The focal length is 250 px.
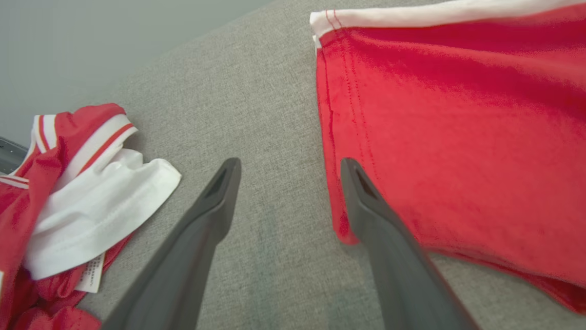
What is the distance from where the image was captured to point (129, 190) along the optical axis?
150mm

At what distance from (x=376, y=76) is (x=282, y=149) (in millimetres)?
74

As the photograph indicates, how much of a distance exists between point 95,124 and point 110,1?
424mm

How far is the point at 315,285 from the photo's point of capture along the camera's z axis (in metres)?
0.123

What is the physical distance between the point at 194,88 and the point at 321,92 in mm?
117

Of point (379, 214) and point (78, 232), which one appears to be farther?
point (78, 232)

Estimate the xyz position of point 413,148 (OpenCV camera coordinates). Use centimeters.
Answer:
(6.2, -0.9, 13.2)

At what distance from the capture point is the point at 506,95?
12.4cm

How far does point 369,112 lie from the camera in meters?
0.147

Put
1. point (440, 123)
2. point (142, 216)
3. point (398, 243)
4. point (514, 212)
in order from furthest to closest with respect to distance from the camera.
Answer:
point (142, 216) → point (440, 123) → point (514, 212) → point (398, 243)

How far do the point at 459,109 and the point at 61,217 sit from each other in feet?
0.740

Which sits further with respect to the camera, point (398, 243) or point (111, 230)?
point (111, 230)

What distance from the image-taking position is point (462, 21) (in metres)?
0.126

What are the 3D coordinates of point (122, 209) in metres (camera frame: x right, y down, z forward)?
(-0.103, 0.027, 0.147)

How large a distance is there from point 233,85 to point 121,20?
1.449 feet

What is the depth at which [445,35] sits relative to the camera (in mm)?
134

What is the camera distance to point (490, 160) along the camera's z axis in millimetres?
118

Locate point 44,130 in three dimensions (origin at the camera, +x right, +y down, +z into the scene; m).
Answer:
(-0.194, -0.027, 0.181)

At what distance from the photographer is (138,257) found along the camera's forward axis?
0.154 meters

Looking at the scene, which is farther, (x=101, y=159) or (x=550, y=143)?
(x=101, y=159)

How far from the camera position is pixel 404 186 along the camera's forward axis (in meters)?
0.125

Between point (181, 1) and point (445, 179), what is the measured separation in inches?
21.81

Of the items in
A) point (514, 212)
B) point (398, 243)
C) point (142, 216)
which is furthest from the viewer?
point (142, 216)
